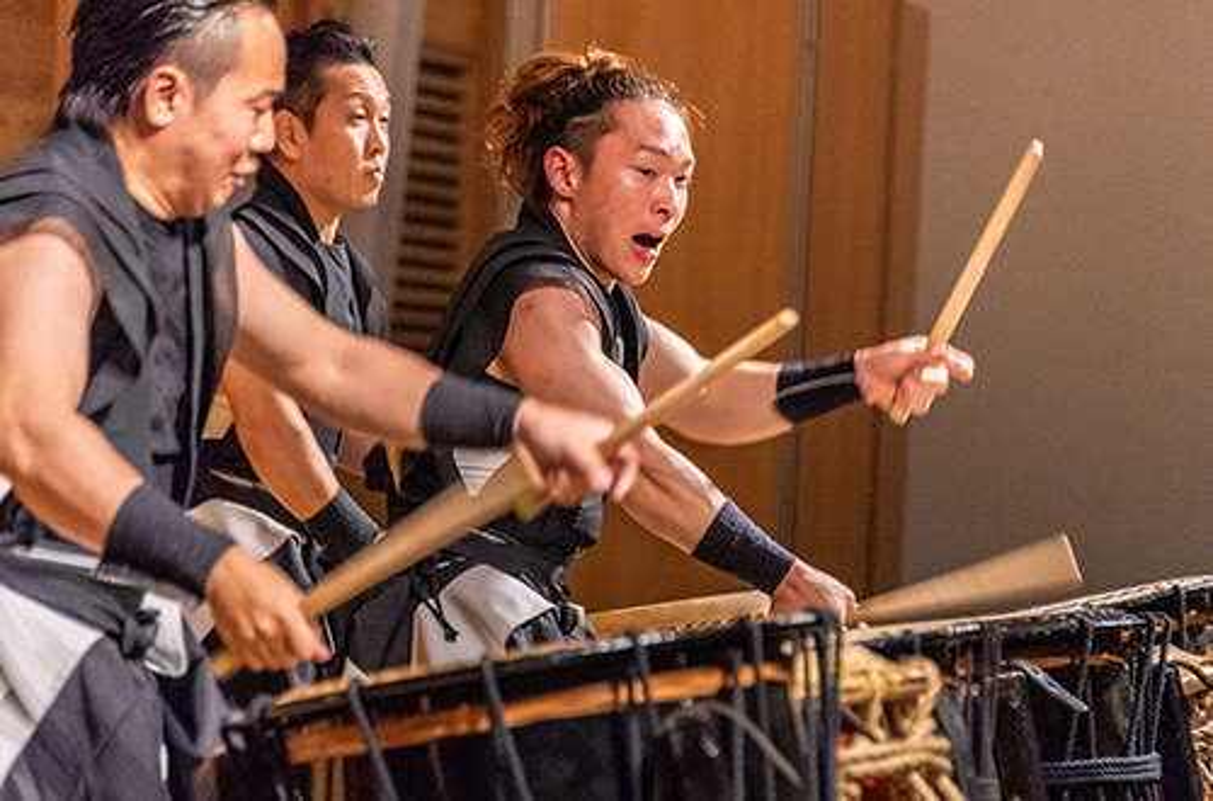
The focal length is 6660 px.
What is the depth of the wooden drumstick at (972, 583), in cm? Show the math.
Endpoints: (859, 625), (1074, 552)
True size ≈ 24.1 cm
Size in the image = √((1074 - 859)² + (625 - 552)²) = 227 px
Depth = focal length · true size / size in the image = 6660 · 24.1 / 227 = 707.1 cm
